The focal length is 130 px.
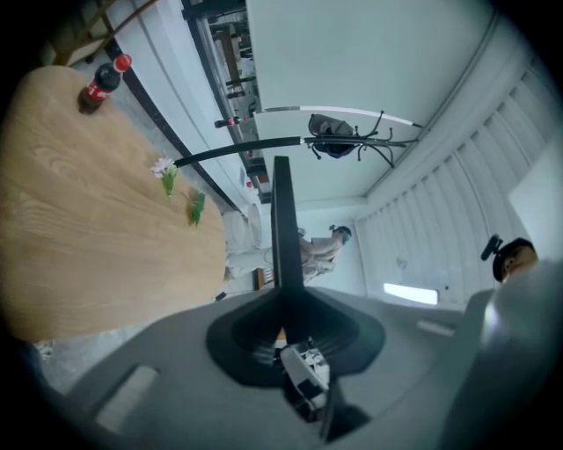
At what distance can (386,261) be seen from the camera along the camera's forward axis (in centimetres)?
242.5

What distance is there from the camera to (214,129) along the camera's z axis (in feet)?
2.673

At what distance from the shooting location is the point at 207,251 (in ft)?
1.853

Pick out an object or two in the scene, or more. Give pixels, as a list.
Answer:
- bottle (102,83)

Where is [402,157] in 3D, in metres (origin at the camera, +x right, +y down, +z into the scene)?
(1.663, -0.940, 1.410)

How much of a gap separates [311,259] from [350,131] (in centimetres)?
114.0

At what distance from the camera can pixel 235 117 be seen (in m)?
0.802

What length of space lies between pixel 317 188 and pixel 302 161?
752 millimetres

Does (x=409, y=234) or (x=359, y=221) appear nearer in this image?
(x=409, y=234)

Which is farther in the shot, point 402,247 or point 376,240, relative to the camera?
point 376,240

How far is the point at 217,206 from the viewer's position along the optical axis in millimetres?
1577

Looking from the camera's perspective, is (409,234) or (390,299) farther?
(390,299)

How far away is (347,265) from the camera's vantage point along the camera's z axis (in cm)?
309.8

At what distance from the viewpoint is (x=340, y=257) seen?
3.143m

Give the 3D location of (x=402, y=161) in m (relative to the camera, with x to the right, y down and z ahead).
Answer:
(1.705, -0.912, 1.459)

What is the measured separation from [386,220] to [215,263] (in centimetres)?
306.5

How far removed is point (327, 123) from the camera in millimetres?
647

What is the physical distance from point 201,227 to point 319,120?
86.1cm
